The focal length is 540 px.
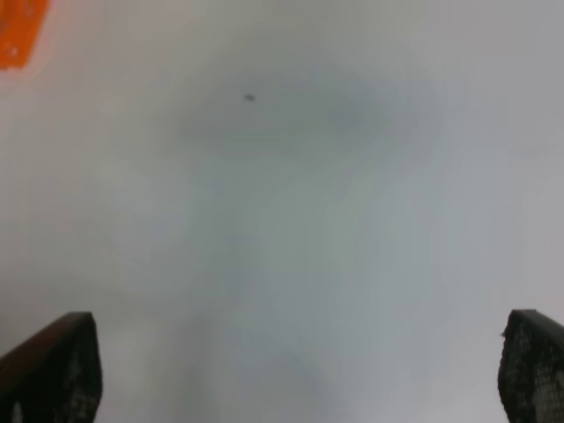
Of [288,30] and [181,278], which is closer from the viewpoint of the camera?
[181,278]

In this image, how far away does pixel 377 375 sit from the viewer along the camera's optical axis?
13.24 inches

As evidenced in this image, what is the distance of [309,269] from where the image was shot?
35.8cm

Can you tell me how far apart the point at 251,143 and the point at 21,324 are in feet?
0.62

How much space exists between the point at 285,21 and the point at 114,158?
0.557 ft

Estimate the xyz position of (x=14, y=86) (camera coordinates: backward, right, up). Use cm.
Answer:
(-38.9, -19.3, 9.0)

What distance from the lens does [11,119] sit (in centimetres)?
38.0

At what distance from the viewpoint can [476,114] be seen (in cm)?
40.6

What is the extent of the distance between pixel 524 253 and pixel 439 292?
6.8 cm

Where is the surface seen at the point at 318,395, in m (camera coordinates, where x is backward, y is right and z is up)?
(-0.330, 0.021, -0.112)

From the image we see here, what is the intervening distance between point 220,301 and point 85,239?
0.10 metres

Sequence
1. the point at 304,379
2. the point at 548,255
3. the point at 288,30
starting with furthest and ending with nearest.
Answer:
the point at 288,30, the point at 548,255, the point at 304,379

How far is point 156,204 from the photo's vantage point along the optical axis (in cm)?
36.6

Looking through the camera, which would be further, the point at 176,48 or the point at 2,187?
the point at 176,48

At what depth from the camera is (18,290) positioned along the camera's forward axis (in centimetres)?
34.0

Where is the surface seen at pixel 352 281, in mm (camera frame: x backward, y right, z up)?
(-357, 46, -46)

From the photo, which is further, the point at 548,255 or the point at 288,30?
the point at 288,30

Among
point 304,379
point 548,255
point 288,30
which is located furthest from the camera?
point 288,30

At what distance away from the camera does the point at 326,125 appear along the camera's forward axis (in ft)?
1.29

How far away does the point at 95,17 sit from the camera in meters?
0.41

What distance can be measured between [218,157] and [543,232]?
0.764ft

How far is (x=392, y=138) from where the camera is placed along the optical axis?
395 mm

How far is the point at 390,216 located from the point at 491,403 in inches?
5.23
